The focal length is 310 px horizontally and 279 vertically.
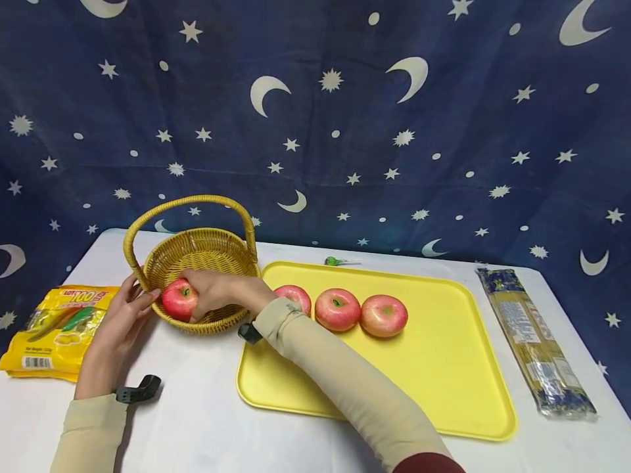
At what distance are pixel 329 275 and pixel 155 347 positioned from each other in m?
0.352

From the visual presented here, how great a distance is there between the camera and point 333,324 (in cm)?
52.5

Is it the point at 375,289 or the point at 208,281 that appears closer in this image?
the point at 208,281

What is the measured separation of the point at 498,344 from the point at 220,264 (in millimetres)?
551

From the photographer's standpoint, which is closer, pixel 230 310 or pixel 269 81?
pixel 269 81

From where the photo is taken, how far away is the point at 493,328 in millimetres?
611

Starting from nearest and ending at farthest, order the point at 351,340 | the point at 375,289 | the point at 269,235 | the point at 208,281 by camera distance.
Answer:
the point at 208,281, the point at 351,340, the point at 375,289, the point at 269,235

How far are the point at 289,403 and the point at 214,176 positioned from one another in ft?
1.524

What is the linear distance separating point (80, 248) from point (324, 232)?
21.02 inches

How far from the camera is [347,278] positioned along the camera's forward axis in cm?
63.0

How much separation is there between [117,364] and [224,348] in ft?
0.535

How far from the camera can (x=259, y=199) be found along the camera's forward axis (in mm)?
640

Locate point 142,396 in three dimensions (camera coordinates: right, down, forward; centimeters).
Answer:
(-25.0, 25.8, 41.8)

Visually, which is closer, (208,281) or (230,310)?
(208,281)

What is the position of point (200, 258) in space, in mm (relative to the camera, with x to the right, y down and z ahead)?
(-253, 54, 649)

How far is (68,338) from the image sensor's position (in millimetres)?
435

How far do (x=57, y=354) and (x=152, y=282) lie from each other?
7.05 inches

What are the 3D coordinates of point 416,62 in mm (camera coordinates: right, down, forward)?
(140, -272, 452)

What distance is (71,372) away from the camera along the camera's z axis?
41.8cm

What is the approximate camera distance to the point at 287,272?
2.003ft

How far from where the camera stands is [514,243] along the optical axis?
0.730m

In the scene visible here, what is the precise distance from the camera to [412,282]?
0.661 metres

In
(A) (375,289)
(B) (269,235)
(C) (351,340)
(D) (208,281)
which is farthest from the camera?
(B) (269,235)
